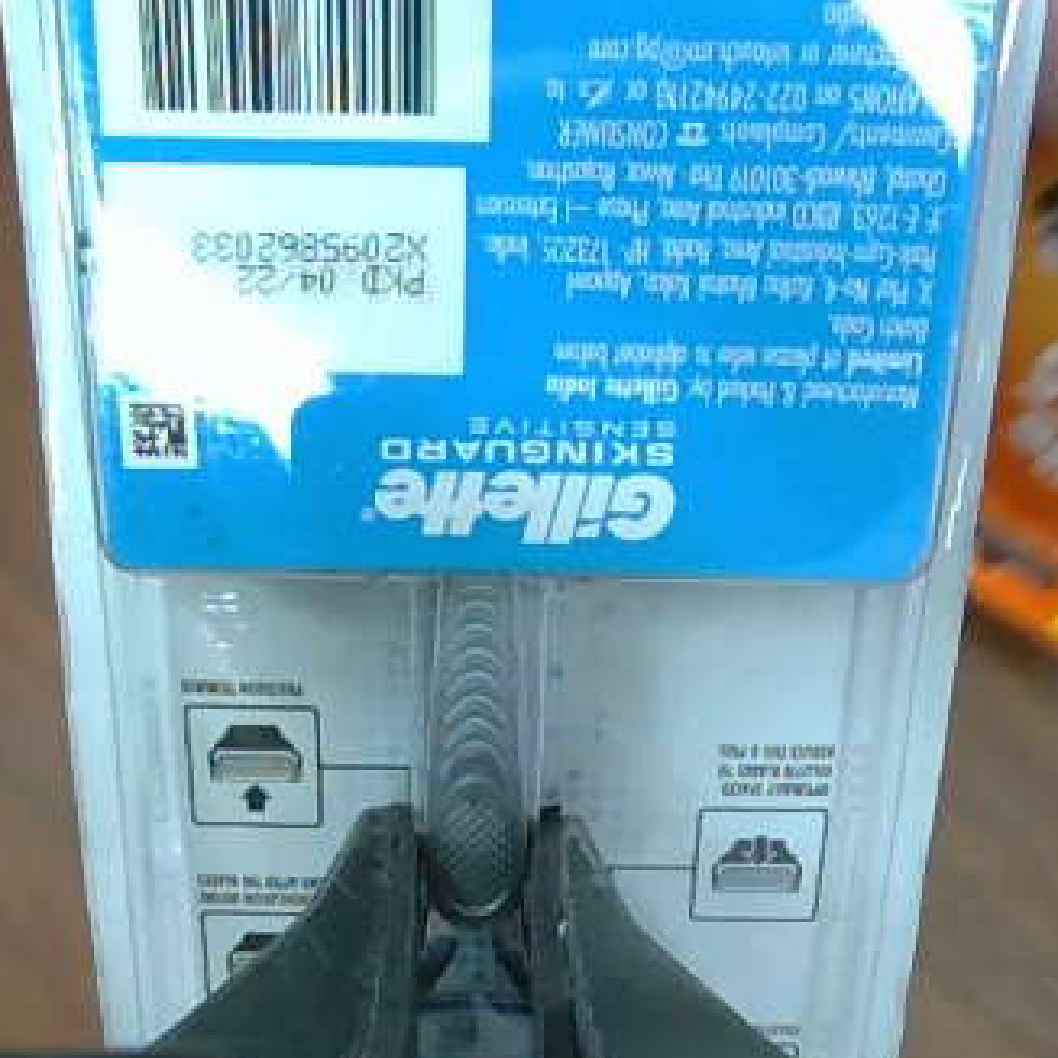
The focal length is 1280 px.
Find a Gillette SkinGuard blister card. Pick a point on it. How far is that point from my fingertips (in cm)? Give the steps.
Where the fingertips would meet: pixel (479, 840), depth ~ 14.9 cm
Gillette SkinGuard blister card: pixel (535, 228), depth ~ 11.1 cm
Forward = object depth - fingertip depth = 11.1 - 14.9 = -3.8 cm
Right of the fingertips ~ 0.5 cm
Down from the fingertips ~ -5.8 cm
Total distance = sqrt(forward**2 + right**2 + down**2) = sqrt((-3.8)**2 + 0.5**2 + (-5.8)**2) = 7.0 cm
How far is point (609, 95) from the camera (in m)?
0.107
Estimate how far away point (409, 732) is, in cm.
14.9
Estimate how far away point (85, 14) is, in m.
0.106
